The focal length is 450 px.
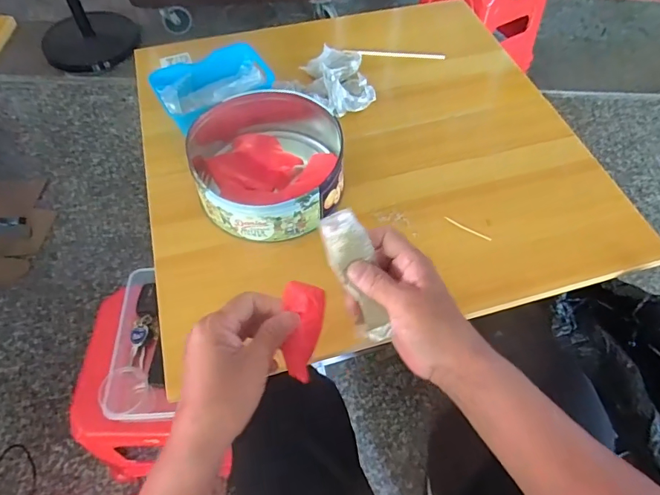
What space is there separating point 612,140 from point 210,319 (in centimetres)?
148.0

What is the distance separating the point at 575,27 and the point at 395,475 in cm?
173.3

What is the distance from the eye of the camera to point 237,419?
311mm

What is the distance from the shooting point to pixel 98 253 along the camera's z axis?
1.152 metres

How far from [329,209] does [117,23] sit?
1492mm

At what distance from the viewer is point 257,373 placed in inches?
12.80

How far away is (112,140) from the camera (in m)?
1.362

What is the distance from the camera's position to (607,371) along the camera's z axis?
54.3cm

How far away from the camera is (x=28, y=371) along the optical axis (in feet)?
3.236

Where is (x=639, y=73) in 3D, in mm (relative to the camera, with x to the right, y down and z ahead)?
(1073, -601, 1575)

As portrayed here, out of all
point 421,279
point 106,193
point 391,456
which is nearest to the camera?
point 421,279

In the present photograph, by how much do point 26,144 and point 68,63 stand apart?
1.107ft

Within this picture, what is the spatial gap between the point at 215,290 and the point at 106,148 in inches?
39.28

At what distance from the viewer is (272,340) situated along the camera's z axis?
1.120 feet

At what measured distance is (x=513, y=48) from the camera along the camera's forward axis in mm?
1449

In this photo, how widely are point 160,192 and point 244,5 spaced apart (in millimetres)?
1387

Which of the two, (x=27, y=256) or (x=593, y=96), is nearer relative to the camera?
(x=27, y=256)

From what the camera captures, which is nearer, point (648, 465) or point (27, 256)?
point (648, 465)

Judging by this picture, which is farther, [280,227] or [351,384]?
[351,384]

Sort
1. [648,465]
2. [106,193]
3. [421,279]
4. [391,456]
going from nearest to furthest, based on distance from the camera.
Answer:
1. [421,279]
2. [648,465]
3. [391,456]
4. [106,193]

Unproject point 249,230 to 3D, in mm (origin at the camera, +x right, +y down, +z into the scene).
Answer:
(-95, -20, 536)

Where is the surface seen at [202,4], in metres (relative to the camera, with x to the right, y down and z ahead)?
(-0.459, -0.876, 1.636)

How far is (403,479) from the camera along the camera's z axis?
874 millimetres
